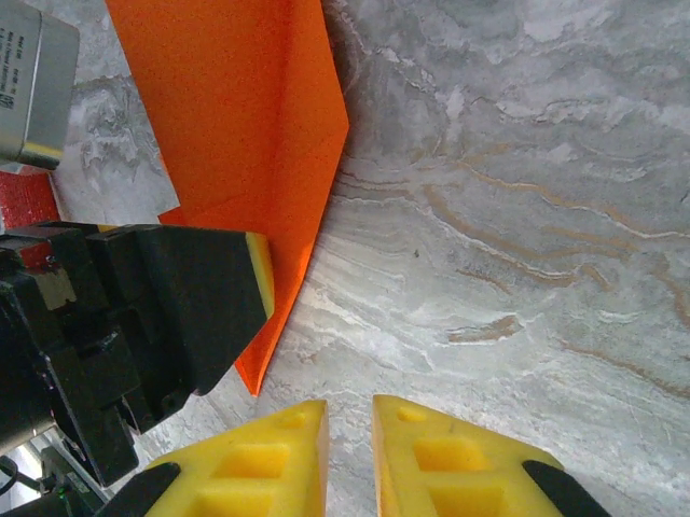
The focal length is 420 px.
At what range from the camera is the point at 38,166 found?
0.395ft

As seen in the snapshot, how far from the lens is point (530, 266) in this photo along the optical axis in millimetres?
120

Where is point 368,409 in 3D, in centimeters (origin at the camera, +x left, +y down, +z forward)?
(-0.8, 5.8, 16.2)

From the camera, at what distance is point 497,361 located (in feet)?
0.420

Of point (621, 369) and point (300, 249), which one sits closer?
point (621, 369)

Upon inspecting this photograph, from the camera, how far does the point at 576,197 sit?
11.1cm

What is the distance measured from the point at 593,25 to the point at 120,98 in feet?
0.940

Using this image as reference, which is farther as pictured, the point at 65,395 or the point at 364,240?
the point at 364,240

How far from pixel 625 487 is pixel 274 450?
96mm

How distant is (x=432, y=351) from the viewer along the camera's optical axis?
14.2 cm

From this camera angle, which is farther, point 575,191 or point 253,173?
point 253,173

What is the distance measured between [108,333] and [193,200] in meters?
0.071

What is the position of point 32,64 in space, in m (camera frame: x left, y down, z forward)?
(0.087, -0.054, 0.116)

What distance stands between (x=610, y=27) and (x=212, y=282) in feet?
0.440

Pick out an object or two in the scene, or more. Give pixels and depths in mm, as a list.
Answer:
- plane (237, 119): 166 mm

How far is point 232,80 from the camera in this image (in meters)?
0.161

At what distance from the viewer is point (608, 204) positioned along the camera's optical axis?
0.106 metres

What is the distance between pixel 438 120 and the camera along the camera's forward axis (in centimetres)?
13.5
